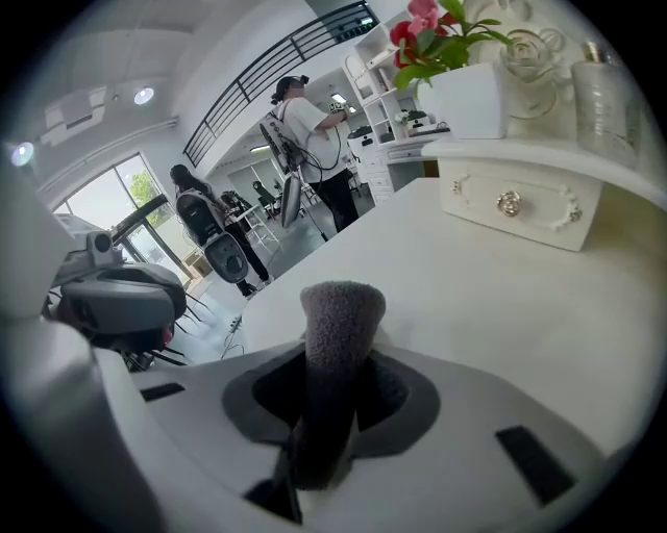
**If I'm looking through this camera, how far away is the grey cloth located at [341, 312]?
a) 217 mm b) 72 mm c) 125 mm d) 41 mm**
b) 72 mm

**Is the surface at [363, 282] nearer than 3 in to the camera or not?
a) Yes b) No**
b) No

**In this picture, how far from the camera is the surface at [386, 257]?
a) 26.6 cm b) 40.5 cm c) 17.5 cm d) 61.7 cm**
c) 17.5 cm

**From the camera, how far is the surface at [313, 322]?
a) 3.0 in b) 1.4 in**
a) 3.0 in

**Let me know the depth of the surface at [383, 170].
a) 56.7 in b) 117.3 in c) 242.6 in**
a) 56.7 in

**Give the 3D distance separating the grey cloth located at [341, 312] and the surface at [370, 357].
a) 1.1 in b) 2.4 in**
a) 1.1 in

